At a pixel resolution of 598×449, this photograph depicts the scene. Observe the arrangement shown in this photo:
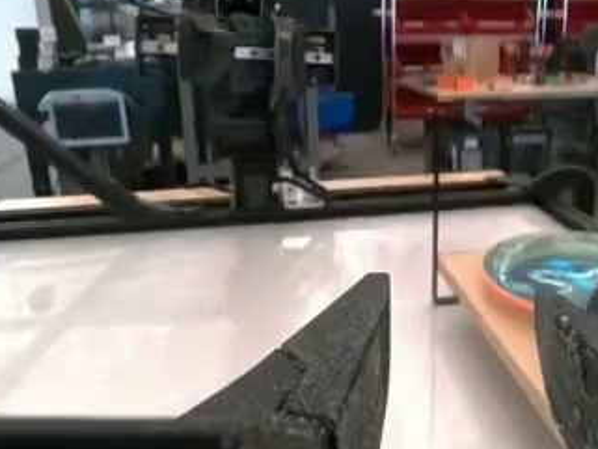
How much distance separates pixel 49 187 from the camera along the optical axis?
268.1 centimetres

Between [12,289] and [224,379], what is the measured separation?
0.265 metres

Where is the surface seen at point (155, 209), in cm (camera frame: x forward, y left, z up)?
(72.9, 16.0, 1.8)

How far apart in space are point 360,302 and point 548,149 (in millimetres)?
3108

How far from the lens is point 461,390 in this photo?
0.405 m

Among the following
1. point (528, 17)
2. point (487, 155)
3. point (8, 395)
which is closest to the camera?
point (8, 395)

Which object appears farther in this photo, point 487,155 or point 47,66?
point 487,155

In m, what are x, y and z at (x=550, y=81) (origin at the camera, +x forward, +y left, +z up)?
(3.044, -1.344, 0.767)

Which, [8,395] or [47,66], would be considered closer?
[8,395]

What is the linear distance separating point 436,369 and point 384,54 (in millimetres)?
3571

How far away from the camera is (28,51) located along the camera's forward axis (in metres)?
2.532

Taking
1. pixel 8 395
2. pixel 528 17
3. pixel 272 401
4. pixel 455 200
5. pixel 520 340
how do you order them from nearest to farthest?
pixel 272 401
pixel 520 340
pixel 8 395
pixel 455 200
pixel 528 17

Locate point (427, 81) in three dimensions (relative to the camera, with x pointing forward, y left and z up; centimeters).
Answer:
(323.0, -70.8, 78.8)

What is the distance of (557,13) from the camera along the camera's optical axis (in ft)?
12.527

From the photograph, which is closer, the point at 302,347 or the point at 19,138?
the point at 302,347

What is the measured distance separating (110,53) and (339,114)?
1479mm

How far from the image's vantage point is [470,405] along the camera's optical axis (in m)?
0.390

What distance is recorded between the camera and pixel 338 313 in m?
0.089

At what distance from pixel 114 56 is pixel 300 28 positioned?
223.9 cm

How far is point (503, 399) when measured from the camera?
39.2cm

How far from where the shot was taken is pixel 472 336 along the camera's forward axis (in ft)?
1.533

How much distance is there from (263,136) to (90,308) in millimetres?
270

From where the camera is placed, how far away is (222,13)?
22.47 inches
